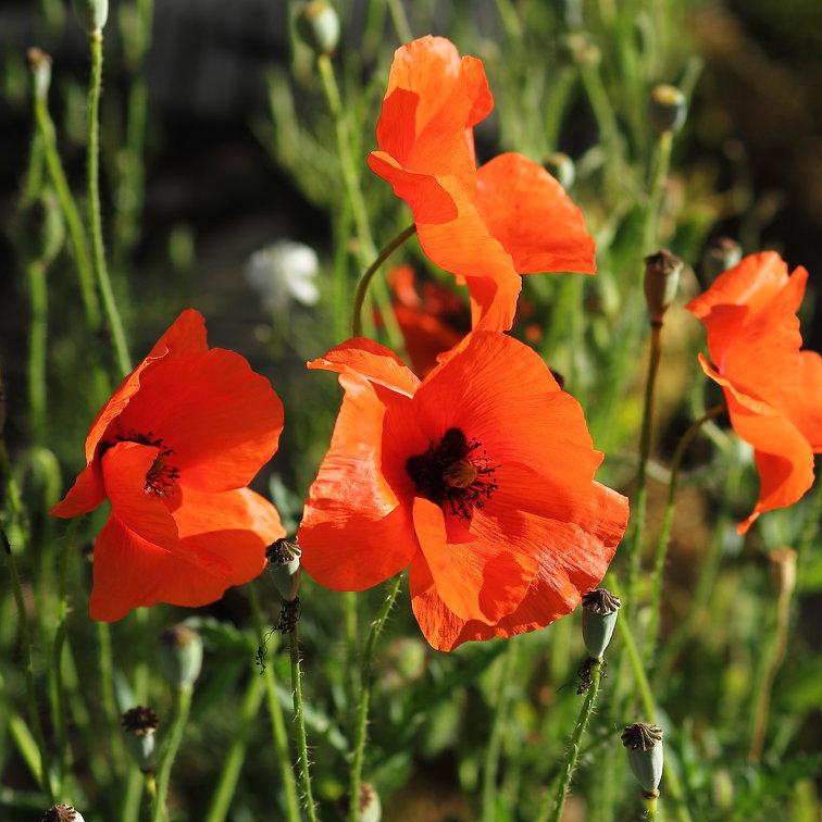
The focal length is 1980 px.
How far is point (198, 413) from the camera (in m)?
0.43
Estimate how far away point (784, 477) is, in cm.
43.8
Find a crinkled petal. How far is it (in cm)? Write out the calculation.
Location: (533, 216)
Edge pixels: (485, 163), (586, 274)
Apparent size = √((586 - 485)² + (274 - 163)²) = 150 px
True size ≈ 3.5 cm
Distance = focal length × true size / apparent size = 1980 × 3.5 / 150 = 46.2 cm
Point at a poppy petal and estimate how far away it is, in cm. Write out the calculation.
Location: (208, 418)
Edge pixels: (142, 385), (273, 451)
Apparent size = √((273 - 142)² + (451 - 385)²) = 147 px
True size ≈ 3.1 cm
Distance = focal length × true size / apparent size = 1980 × 3.1 / 147 = 41.8 cm
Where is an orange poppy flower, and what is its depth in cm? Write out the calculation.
Location: (461, 490)
Edge pixels: (310, 365), (595, 584)
Apparent size = √((595 - 310)² + (584 - 365)²) = 359 px
True size ≈ 7.5 cm
Distance = focal length × true size / apparent size = 1980 × 7.5 / 359 = 41.4 cm
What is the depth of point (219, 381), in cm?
42.4
